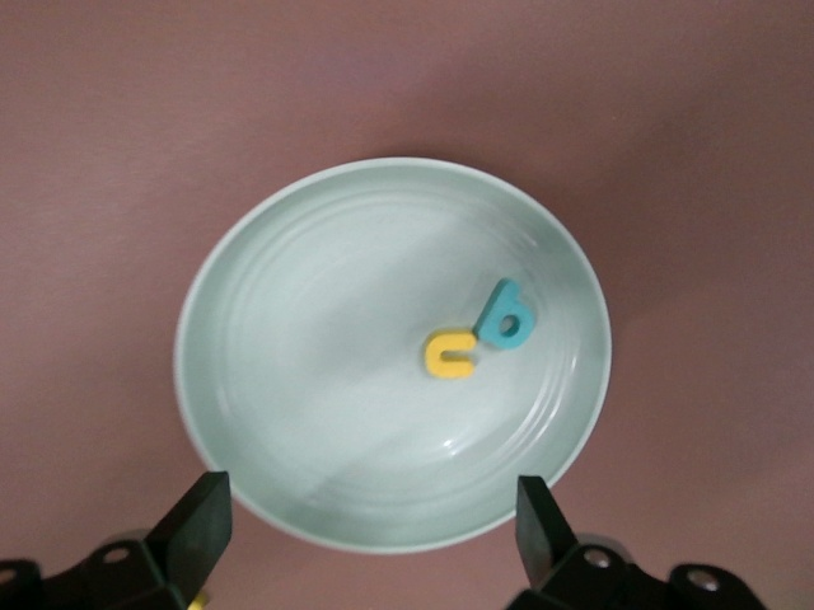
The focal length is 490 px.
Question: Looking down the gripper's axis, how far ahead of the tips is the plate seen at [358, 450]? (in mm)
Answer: The plate seen at [358, 450] is 95 millimetres ahead.

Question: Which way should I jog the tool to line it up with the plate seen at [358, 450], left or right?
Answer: Hmm, left.

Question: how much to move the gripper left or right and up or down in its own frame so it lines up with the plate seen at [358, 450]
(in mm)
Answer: Shift 16 millimetres to the left and 28 millimetres down.

